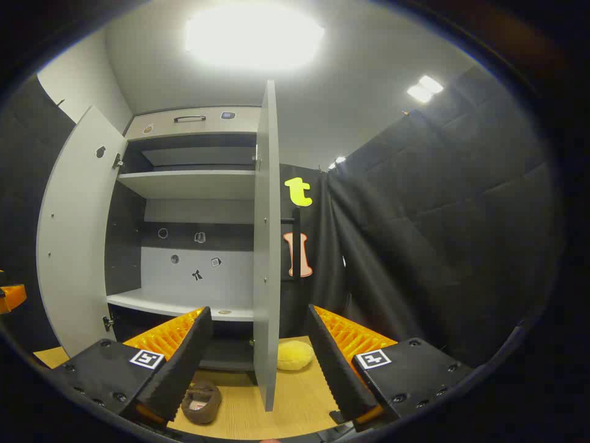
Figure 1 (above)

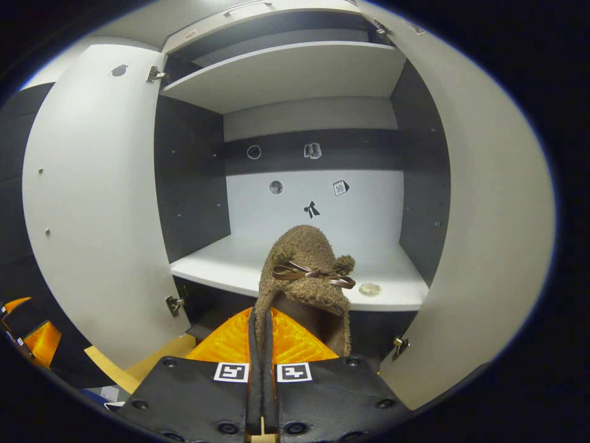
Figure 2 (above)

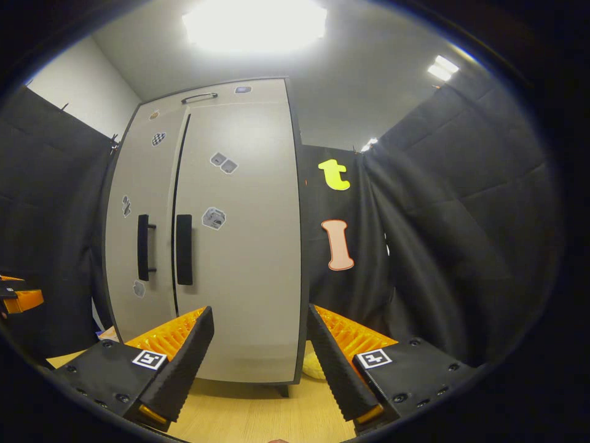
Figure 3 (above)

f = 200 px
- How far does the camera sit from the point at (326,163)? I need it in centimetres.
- 129.3 cm.
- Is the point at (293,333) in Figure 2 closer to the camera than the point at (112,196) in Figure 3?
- Yes.
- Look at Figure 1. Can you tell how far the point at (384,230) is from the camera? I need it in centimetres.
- 96.2 cm.
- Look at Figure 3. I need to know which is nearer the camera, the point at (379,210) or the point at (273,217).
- The point at (273,217).
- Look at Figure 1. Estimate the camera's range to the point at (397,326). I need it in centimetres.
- 72.1 cm.
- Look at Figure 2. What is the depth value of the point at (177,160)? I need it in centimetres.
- 34.8 cm.
